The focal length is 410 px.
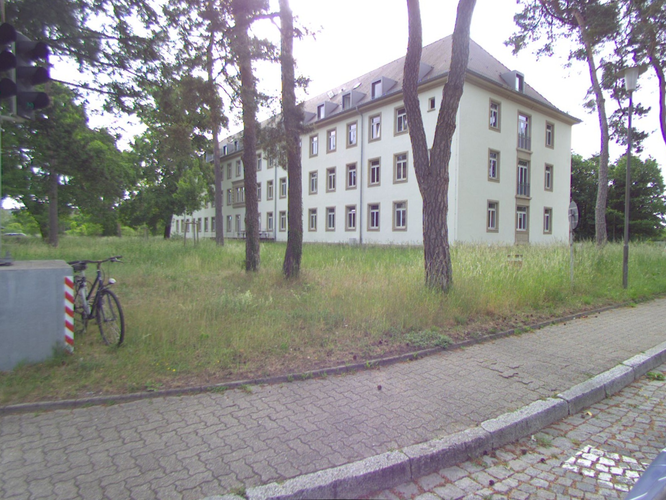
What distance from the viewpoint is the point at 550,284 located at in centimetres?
841

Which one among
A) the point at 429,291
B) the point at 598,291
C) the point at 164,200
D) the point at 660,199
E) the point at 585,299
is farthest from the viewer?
the point at 660,199

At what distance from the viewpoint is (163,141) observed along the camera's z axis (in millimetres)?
6929

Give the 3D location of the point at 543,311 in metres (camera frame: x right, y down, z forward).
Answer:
(3.73, 1.06, 7.24)

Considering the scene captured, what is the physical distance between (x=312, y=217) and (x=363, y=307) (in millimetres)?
34770

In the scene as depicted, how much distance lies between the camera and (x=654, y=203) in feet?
210

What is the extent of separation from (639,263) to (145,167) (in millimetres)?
48670

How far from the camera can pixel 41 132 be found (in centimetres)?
928

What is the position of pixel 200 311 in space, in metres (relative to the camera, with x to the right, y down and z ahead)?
(-2.10, 0.93, 6.64)

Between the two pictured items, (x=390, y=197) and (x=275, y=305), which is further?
(x=390, y=197)

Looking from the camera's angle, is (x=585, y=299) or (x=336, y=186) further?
(x=336, y=186)

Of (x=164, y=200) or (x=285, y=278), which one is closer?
(x=285, y=278)

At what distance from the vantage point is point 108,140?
497 inches

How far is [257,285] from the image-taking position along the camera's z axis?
963cm

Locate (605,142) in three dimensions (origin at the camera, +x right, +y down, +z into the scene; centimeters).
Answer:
(1126, -426, 1671)

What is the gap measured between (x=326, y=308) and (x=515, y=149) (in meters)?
28.9

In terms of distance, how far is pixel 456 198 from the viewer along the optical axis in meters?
26.9

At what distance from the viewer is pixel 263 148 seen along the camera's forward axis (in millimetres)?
6912

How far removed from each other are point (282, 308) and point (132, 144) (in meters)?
9.23

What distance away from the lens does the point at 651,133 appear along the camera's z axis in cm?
1655

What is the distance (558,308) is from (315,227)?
33.5 m

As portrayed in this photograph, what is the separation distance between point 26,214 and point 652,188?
8567cm

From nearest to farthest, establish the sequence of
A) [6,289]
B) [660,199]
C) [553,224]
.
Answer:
[6,289] < [553,224] < [660,199]
